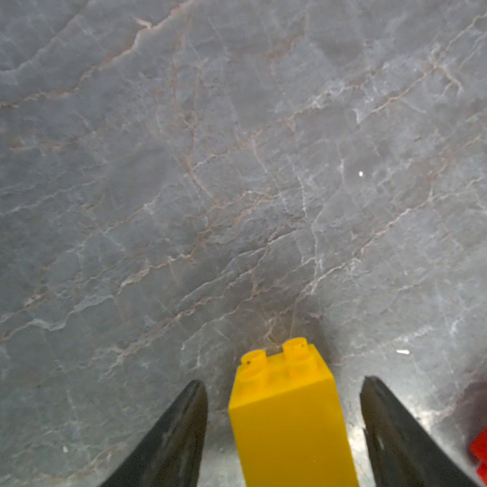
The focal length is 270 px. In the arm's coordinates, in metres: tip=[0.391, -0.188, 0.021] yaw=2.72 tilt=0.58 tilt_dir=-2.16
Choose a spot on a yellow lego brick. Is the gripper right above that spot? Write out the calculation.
Yellow lego brick: pixel (286, 413)
Going straight down, the gripper lands at: (282, 399)
Error right in the image: about 0.000 m
Error up in the image: about 0.003 m
Image right, in the arm's axes = (cos(yaw), sin(yaw)) = (cos(2.72), sin(2.72)) = (-0.912, 0.409)
Image up, in the arm's axes = (-sin(yaw), cos(yaw)) = (-0.409, -0.912)
Move = error right * image right + error up * image up = 0.000 * (-0.912, 0.409) + 0.003 * (-0.409, -0.912) = (-0.001, -0.003) m
New position = tip + move = (0.391, -0.188) + (-0.001, -0.003) = (0.390, -0.191) m
Distance to move = sqrt((-0.001)^2 + (-0.003)^2) = 0.003 m
Lined up (within 0.02 m)? 0.003 < 0.02, so yes
